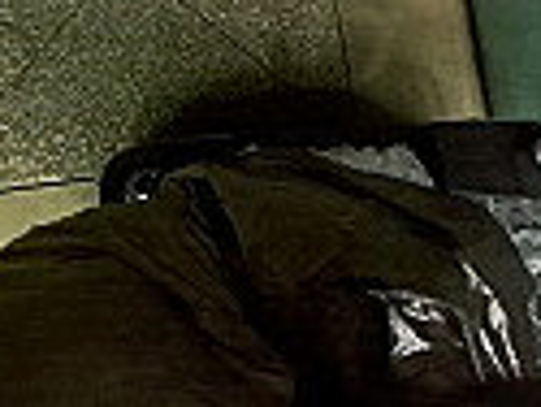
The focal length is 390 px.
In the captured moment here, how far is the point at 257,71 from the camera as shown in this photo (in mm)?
774

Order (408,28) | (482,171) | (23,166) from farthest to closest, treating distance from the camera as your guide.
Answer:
(408,28), (23,166), (482,171)

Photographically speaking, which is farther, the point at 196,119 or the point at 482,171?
the point at 196,119

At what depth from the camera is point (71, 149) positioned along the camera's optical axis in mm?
685

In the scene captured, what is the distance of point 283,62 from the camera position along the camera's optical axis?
788 millimetres

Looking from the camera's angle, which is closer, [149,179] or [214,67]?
[149,179]

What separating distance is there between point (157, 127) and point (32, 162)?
0.219 m

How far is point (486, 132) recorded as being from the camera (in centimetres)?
54.9

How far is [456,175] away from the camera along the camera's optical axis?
0.522 metres

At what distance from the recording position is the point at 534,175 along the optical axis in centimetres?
54.8

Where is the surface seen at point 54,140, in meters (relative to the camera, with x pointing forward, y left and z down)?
(0.681, 0.376, -0.109)

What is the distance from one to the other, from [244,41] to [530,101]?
1.857ft

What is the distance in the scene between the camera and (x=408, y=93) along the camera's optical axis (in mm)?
852

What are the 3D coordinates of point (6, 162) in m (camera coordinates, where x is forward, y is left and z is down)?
(0.661, 0.447, -0.070)

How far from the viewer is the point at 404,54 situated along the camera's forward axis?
0.857m

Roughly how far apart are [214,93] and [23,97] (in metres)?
0.328

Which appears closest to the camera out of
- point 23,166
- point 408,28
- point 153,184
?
point 153,184

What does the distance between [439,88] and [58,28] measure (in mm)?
772

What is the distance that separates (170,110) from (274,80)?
0.214 meters

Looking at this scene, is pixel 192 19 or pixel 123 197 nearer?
pixel 123 197

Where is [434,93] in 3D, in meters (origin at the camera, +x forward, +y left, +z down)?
(0.867, -0.362, -0.243)

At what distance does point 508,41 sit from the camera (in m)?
0.778

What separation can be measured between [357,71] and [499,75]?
0.292 meters
